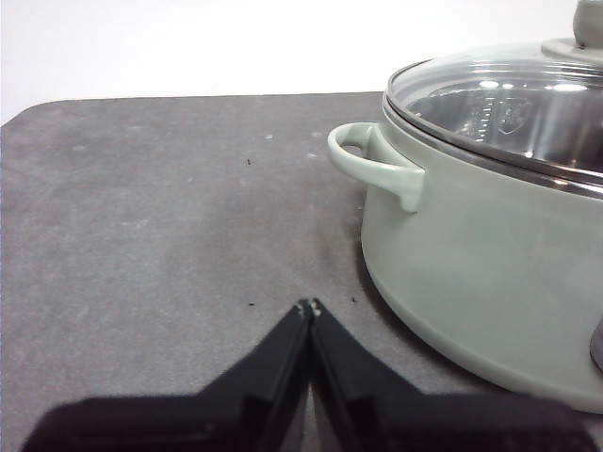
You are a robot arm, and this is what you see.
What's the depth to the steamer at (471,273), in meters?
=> Approximately 0.21 m.
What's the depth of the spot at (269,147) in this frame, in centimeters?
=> Around 54 cm.
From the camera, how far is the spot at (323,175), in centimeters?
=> Roughly 48 cm from the viewpoint.
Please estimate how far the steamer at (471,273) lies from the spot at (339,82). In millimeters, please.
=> The distance is about 607 mm.
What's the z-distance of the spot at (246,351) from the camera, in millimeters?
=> Depth: 271 mm.
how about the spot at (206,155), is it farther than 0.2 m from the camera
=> yes
